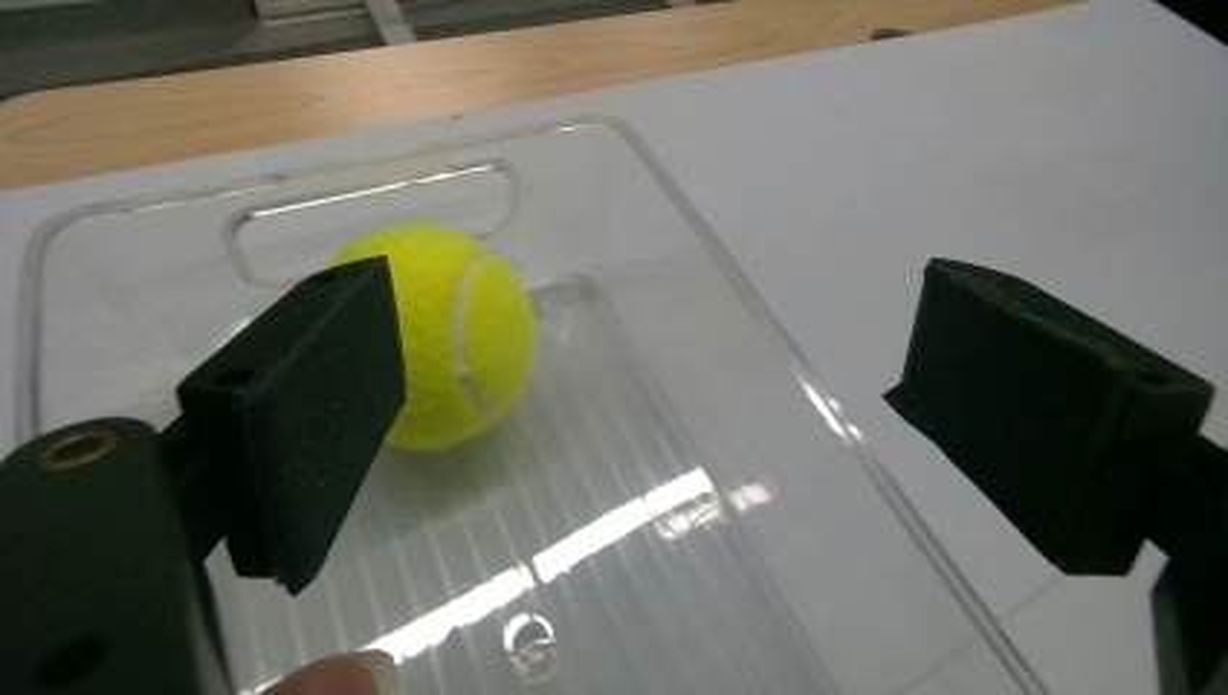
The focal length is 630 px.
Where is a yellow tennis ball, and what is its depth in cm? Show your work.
Position in the image: (461, 296)
Endpoints: (415, 226), (476, 434)
Size in pixels = √((476 - 415)² + (434 - 226)²) = 217 px
True size ≈ 6.1 cm
Depth = focal length · true size / size in pixels = 630 · 6.1 / 217 = 17.7 cm
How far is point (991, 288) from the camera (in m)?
0.085
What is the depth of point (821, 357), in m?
0.253
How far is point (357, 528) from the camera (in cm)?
18.7
